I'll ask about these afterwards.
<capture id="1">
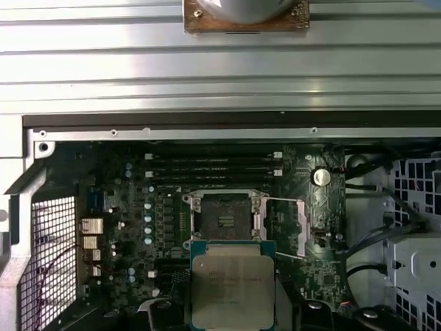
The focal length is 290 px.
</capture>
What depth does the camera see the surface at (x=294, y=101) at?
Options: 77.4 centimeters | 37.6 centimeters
37.6 centimeters
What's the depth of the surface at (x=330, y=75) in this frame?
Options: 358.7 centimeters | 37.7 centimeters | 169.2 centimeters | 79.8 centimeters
37.7 centimeters
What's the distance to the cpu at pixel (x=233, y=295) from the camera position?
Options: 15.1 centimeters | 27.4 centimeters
15.1 centimeters
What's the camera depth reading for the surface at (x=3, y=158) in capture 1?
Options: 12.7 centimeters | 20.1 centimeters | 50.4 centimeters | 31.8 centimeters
20.1 centimeters
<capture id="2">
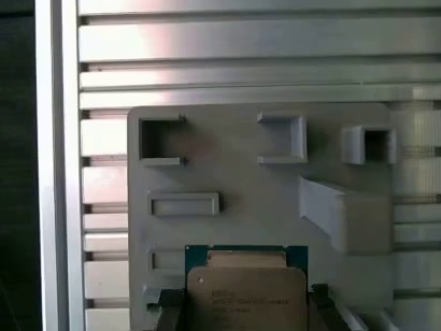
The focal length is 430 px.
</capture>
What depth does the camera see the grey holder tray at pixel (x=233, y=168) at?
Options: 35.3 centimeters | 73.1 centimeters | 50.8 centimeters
35.3 centimeters
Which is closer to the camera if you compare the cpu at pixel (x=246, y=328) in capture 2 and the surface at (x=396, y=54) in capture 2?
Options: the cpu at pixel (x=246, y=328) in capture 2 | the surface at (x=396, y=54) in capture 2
the cpu at pixel (x=246, y=328) in capture 2
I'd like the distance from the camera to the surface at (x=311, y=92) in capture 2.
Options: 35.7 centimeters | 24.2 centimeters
35.7 centimeters
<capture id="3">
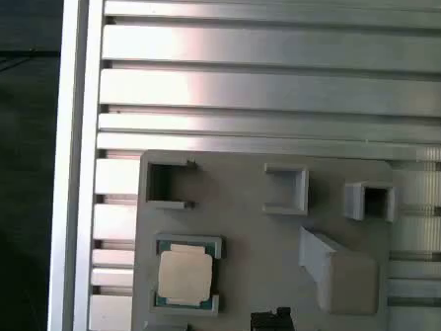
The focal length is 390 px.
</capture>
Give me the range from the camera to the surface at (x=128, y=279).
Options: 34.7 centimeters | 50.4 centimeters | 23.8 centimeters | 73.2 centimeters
34.7 centimeters
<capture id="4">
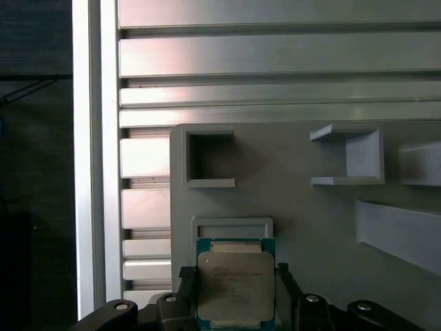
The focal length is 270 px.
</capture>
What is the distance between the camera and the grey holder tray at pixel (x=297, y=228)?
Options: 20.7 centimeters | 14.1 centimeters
20.7 centimeters
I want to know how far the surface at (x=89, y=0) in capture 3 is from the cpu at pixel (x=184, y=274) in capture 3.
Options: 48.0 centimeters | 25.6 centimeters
25.6 centimeters
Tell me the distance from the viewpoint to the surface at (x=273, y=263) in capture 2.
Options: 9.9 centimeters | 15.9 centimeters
15.9 centimeters
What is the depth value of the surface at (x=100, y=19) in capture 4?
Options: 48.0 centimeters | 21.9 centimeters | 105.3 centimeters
21.9 centimeters
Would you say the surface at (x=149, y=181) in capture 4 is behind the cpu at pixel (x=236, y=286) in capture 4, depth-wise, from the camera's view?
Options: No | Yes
Yes
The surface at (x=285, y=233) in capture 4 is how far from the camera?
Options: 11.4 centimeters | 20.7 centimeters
20.7 centimeters
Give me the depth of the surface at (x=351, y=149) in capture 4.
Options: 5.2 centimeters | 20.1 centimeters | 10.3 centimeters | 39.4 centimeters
20.1 centimeters
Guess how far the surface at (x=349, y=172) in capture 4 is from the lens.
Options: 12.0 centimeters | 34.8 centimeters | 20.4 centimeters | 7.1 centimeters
20.4 centimeters
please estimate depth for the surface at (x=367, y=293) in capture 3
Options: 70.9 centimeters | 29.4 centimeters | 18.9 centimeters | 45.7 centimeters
18.9 centimeters
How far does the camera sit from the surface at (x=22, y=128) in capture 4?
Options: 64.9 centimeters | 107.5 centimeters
107.5 centimeters
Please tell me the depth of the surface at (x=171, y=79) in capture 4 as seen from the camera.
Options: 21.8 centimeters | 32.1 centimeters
21.8 centimeters
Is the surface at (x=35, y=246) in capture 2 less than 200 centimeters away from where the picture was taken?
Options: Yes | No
Yes
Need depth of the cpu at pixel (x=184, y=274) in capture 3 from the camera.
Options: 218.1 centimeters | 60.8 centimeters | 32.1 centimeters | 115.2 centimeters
32.1 centimeters
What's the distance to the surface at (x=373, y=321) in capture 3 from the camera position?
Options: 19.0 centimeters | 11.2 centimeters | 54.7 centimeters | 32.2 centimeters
32.2 centimeters
